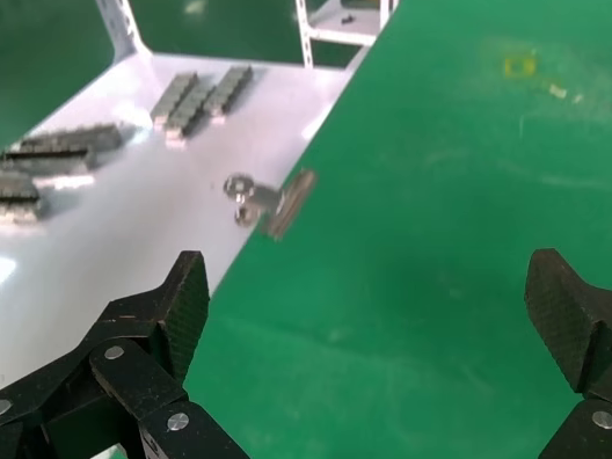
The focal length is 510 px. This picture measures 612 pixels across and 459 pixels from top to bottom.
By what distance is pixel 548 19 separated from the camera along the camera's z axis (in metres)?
0.56

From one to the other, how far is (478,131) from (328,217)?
0.526ft

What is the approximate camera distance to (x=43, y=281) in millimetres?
547

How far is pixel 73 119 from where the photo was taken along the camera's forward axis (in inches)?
30.56

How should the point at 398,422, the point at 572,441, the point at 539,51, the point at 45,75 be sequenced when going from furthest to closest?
1. the point at 45,75
2. the point at 539,51
3. the point at 398,422
4. the point at 572,441

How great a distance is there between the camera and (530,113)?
0.44 m

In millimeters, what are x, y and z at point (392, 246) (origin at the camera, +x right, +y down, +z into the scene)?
(63, 12, 362)

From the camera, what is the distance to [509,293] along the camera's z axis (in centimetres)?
32.2

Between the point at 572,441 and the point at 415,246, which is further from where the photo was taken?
the point at 415,246

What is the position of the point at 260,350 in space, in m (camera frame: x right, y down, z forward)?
(-0.029, 0.077, 0.323)

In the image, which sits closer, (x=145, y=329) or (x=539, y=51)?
(x=145, y=329)

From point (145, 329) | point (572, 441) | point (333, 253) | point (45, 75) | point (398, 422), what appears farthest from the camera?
point (45, 75)

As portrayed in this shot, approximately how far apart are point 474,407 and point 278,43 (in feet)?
8.57

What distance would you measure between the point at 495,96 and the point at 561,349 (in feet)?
1.26

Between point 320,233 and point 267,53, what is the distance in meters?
2.41

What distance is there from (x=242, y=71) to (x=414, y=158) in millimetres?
460

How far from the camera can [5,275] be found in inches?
22.01

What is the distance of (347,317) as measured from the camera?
32.9 centimetres

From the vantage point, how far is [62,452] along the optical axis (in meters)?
0.10

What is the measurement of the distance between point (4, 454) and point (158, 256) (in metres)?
0.48

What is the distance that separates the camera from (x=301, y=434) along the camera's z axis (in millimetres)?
283

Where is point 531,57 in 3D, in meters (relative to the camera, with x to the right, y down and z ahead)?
(0.233, -0.178, 0.508)

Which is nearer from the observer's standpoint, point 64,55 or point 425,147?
point 425,147
